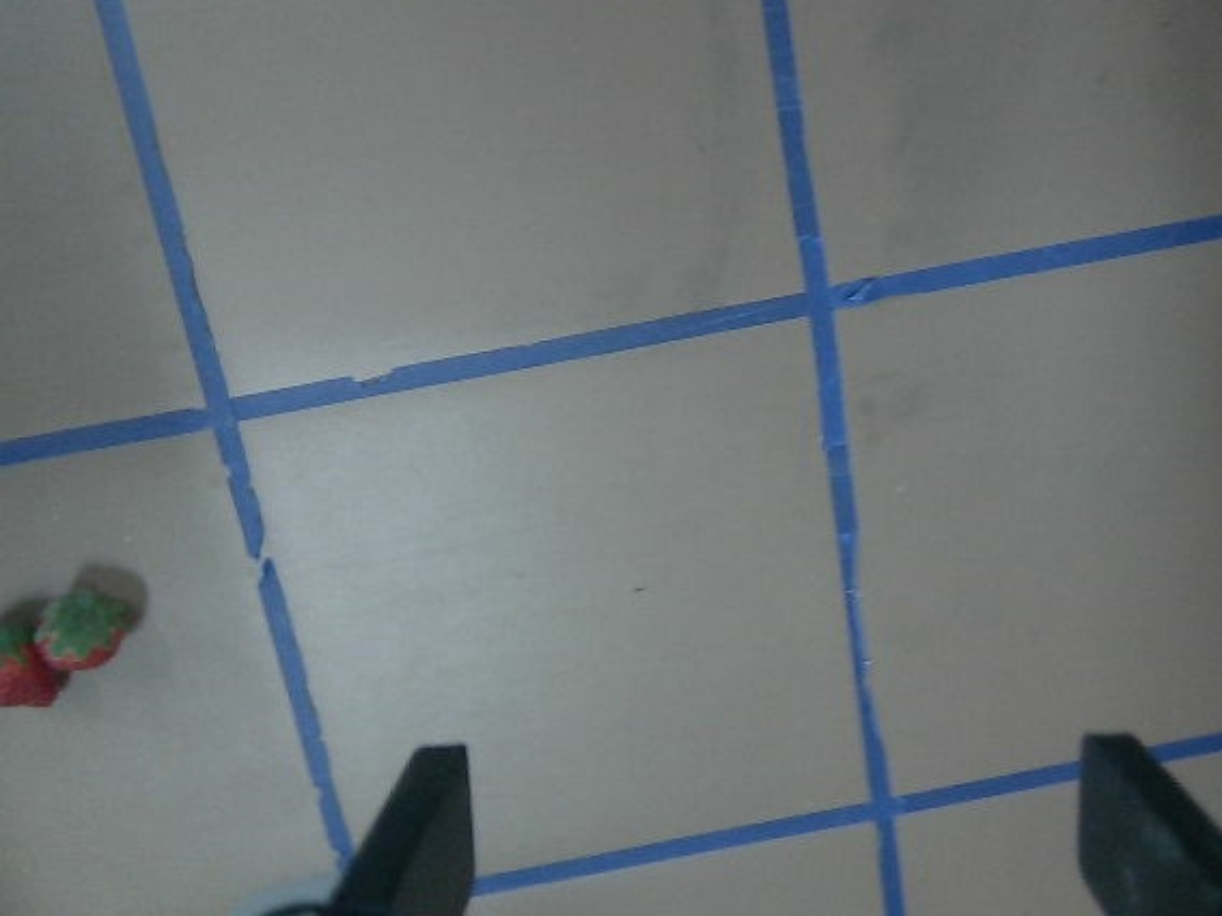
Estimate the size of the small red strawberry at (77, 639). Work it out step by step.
Real size ~ 3.1 cm
Edges: (67, 671), (94, 591)
Size in the image = sqrt((94 - 67)**2 + (671 - 591)**2) = 84 px
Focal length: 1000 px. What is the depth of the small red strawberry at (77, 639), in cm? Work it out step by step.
Distance = focal length * real size / size in the image = 1000 * 3.1 / 84 = 36.9 cm
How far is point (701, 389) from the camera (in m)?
0.411
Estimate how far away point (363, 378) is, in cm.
40.1
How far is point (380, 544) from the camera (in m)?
0.417
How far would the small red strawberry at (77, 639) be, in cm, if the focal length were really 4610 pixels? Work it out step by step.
Distance = focal length * real size / size in the image = 4610 * 3.1 / 84 = 170.1 cm
